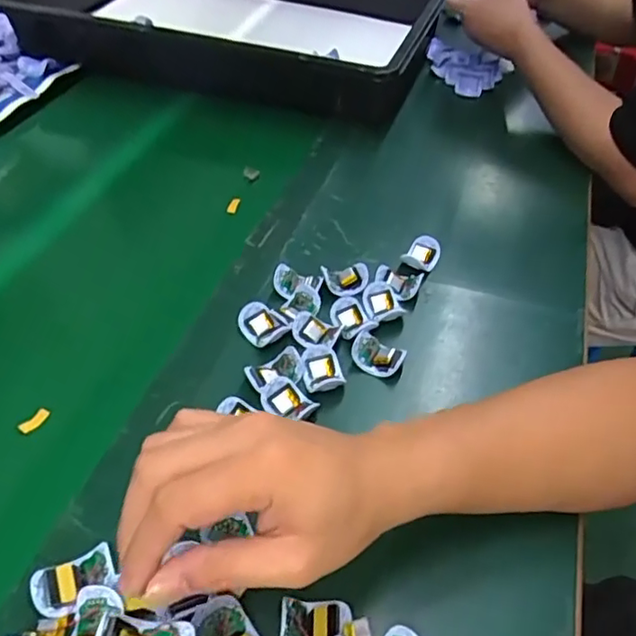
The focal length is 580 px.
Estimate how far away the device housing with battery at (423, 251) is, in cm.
56.6
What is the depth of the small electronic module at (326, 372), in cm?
46.4
